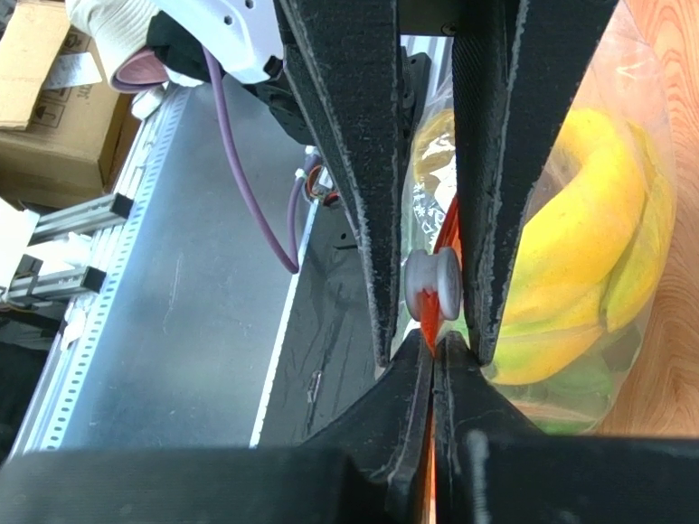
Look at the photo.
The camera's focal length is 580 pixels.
1. please estimate depth for the surface at (105, 322)
77.9 centimetres
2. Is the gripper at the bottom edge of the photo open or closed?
It is closed, with its dark fingertips pressed together.
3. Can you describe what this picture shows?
Black robot gripper fingers are around a small grey slider on the red strip of a clear plastic bag holding yellow fruit, with a wood-grain surface on the right and a grey work surface, a purple cable and a cardboard box on the left.
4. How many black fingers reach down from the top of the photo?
Two black fingers reach down from the top.
